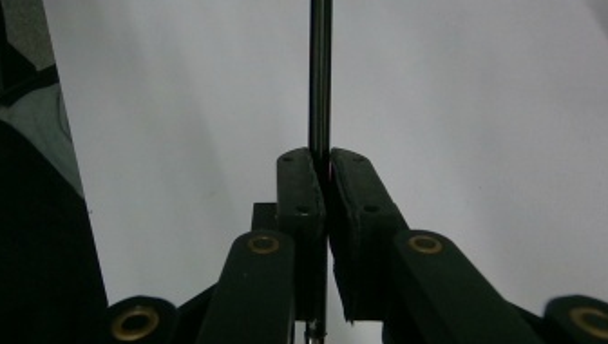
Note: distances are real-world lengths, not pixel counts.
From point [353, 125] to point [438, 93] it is 5 cm.
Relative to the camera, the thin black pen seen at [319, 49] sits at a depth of 8 cm.
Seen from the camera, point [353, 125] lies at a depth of 21 cm.
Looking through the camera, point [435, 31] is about 22 cm away.
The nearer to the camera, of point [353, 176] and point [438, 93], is point [353, 176].
